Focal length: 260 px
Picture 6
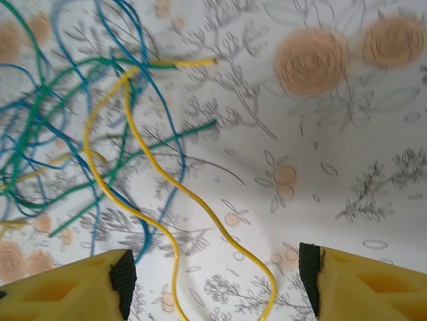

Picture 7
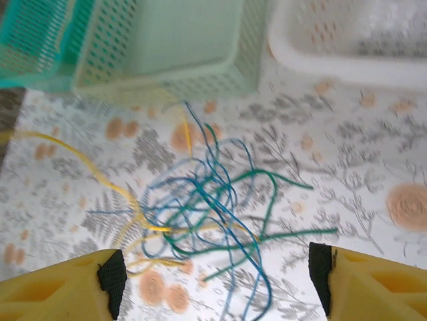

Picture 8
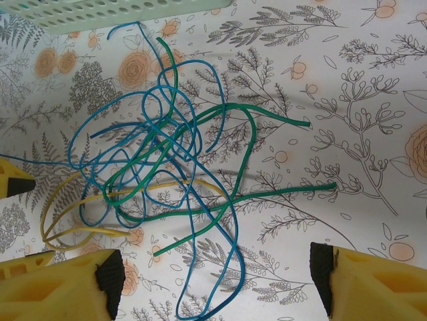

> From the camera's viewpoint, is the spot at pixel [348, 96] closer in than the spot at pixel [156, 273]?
yes
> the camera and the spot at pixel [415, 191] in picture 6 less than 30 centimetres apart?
yes
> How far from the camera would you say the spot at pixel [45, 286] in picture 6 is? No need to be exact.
7 centimetres
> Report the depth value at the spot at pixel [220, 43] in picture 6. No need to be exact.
16 centimetres
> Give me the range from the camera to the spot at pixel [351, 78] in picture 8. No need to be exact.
18 centimetres
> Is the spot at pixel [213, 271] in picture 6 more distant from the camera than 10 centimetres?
yes
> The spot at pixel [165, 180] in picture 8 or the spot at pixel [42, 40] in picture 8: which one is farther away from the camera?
the spot at pixel [42, 40] in picture 8
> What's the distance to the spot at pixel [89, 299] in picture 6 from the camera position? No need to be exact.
6 centimetres
